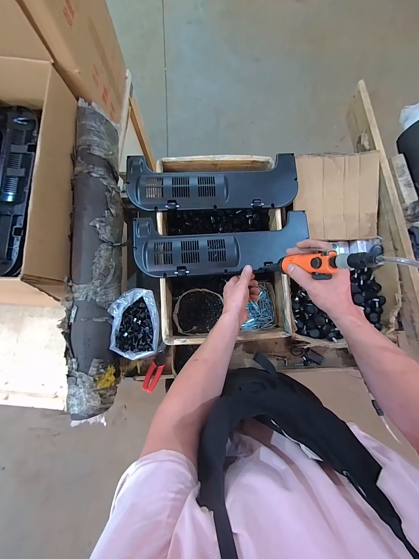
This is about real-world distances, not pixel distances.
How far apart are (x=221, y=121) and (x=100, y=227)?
4.665 ft

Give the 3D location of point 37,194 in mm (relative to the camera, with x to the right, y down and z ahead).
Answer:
(-387, -189, 496)

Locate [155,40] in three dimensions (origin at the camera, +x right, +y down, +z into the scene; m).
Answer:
(-0.391, -1.728, 1.608)

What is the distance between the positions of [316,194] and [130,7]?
2050 millimetres

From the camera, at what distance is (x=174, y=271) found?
1.868ft

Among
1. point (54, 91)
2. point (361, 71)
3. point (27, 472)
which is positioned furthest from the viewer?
point (361, 71)

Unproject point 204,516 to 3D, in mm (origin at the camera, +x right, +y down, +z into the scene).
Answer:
(-5, 226, 206)

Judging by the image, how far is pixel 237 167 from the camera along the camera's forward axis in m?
0.65

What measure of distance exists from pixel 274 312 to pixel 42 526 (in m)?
1.76

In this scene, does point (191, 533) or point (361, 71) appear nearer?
point (191, 533)

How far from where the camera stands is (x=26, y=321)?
72.8cm

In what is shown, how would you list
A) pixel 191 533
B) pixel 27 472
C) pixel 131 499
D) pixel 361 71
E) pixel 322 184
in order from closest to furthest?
pixel 191 533 < pixel 131 499 < pixel 322 184 < pixel 27 472 < pixel 361 71

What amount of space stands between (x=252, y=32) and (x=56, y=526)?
11.745 ft

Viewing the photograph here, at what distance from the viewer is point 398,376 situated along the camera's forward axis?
13.77 inches

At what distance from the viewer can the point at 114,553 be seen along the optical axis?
0.20 metres

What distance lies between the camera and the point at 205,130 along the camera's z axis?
1.54 meters

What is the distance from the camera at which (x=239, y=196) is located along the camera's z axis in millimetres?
607

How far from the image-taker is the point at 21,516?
1.22 meters

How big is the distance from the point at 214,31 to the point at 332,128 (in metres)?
1.28

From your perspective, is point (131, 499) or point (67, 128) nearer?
point (131, 499)

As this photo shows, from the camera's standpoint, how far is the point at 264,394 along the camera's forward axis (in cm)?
41.1

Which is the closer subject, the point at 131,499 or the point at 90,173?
the point at 131,499

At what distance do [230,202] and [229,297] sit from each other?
26.8cm
